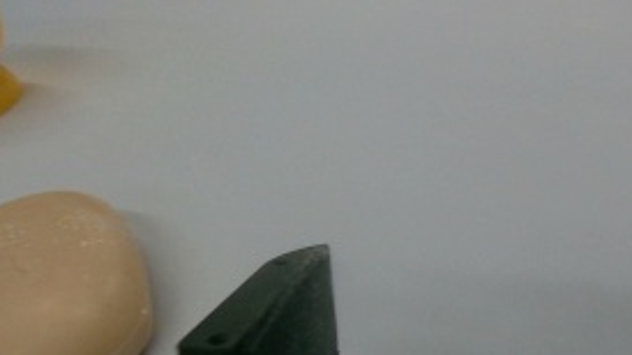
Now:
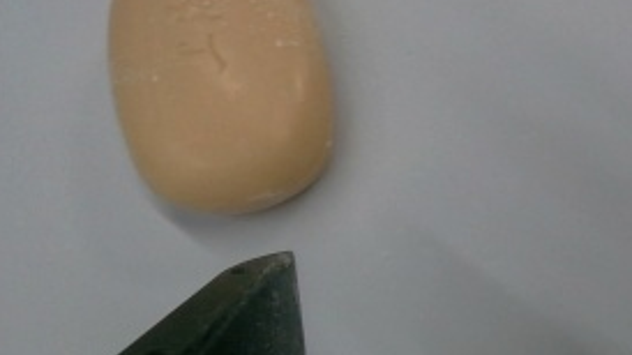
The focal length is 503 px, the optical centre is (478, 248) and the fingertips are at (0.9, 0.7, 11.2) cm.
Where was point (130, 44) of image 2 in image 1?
out of view
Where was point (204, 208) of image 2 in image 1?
out of view
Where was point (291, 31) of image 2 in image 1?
[98, 234]
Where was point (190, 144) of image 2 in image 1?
out of view
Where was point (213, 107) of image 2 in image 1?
[8, 309]
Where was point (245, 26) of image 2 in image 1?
[49, 241]
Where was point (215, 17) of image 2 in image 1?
[20, 243]
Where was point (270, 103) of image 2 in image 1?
[74, 288]
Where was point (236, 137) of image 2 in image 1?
[34, 326]
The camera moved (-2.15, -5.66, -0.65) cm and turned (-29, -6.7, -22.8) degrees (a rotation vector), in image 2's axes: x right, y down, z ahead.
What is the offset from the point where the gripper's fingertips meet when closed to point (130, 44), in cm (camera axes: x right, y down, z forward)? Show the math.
Same point in image 1: out of view, so can't triangulate
Depth: about 13.0 cm
Right of the camera = (x - centre x) * depth / focal length = (130 - 478) * 13.0 / 503 = -9.0 cm
Down from the camera = (y - centre y) * depth / focal length = (44 - 248) * 13.0 / 503 = -5.3 cm
Offset = (right, down, depth) - fingertips = (-9.0, -5.3, 13.0) - (0.9, 0.7, 11.2) = (-9.9, -6.0, 1.8) cm
If I closed now, would that point be between the fingertips? no
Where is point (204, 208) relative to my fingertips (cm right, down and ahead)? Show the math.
Same point in image 1: out of view, so can't triangulate
Depth: about 13.0 cm
Right of the camera = (x - centre x) * depth / focal length = (204 - 478) * 13.0 / 503 = -7.1 cm
Down from the camera = (y - centre y) * depth / focal length = (208 - 248) * 13.0 / 503 = -1.0 cm
Offset = (right, down, depth) - fingertips = (-7.1, -1.0, 13.0) - (0.9, 0.7, 11.2) = (-8.0, -1.7, 1.8) cm
If I closed now, would that point be between the fingertips? no
